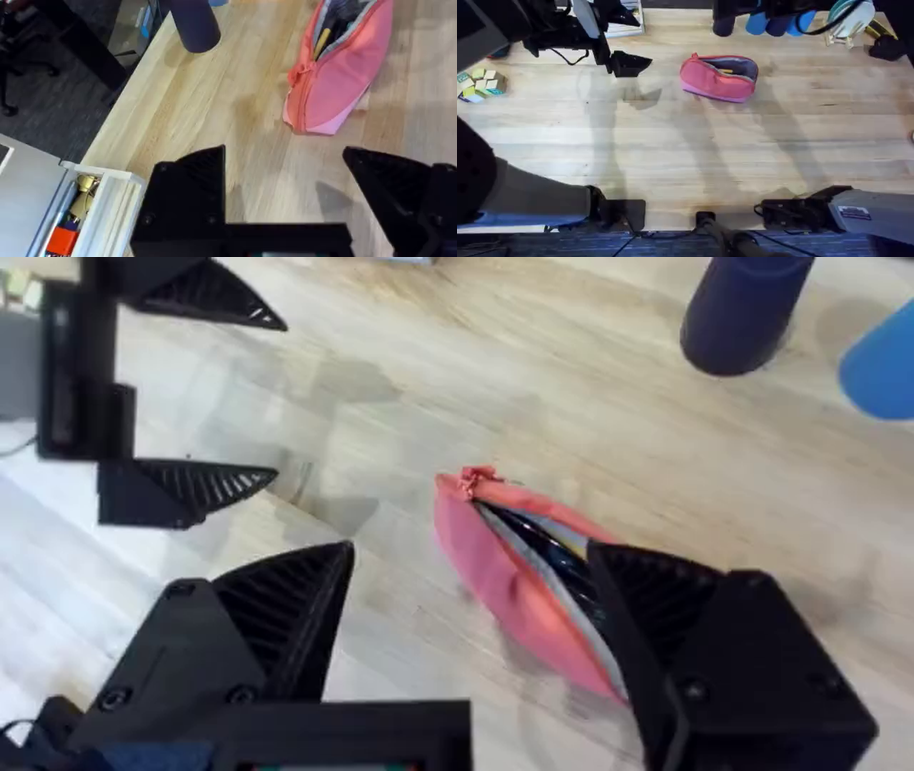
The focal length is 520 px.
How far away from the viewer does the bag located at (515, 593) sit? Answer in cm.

About 38.5cm.

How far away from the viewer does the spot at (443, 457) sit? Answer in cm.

About 48.2cm.

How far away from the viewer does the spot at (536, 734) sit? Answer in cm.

About 41.8cm.

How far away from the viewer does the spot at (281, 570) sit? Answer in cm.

About 15.8cm.

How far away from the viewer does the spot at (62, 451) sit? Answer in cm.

About 30.0cm.

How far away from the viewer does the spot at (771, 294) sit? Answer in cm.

About 33.4cm.

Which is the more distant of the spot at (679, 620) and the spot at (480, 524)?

The spot at (480, 524) sits farther back.

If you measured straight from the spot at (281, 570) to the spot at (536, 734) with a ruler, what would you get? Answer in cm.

About 32.7cm.

